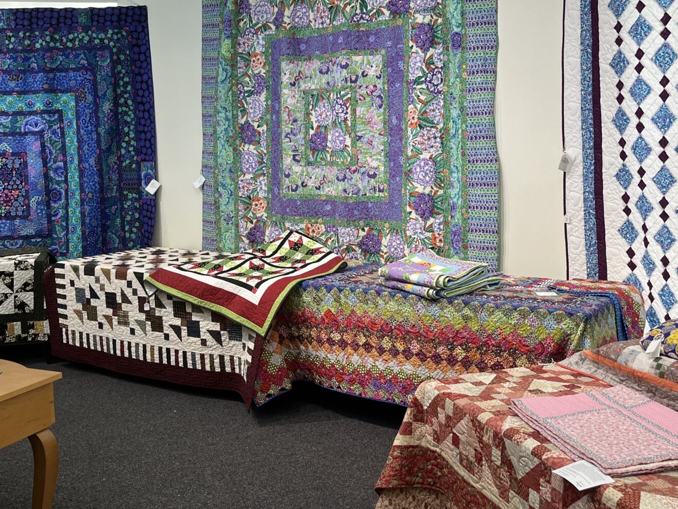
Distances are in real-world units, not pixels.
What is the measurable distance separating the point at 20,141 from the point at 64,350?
1.40m

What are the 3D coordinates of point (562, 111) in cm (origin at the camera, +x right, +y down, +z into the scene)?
(102, -65, 304)

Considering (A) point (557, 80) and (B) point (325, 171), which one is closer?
(A) point (557, 80)

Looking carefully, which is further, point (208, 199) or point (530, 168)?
point (208, 199)

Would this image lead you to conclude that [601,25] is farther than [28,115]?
No

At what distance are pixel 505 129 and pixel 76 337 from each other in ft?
8.46

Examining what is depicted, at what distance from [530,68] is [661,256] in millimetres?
1030

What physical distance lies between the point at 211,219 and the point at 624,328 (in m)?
2.46

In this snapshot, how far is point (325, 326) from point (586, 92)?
1.56 meters

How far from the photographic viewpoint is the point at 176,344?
3454 mm

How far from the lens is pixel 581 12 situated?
290 cm

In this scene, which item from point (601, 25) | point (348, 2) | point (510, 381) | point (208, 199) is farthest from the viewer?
point (208, 199)

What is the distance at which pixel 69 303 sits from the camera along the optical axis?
380 cm

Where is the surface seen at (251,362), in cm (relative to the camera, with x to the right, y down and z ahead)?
(-39, 48, 306)

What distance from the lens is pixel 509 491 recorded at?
1633 mm

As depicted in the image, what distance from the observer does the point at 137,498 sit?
2383 mm

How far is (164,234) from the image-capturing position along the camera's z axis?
4.44 m

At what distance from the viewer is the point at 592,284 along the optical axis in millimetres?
2813

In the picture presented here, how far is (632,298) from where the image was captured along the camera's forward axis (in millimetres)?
2715

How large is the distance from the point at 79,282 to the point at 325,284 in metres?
1.50

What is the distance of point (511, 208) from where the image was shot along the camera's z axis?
3.26 meters

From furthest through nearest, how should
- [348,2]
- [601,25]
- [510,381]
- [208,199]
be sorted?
[208,199] → [348,2] → [601,25] → [510,381]

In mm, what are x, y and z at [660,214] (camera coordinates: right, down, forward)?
(1315, -167, 2769)
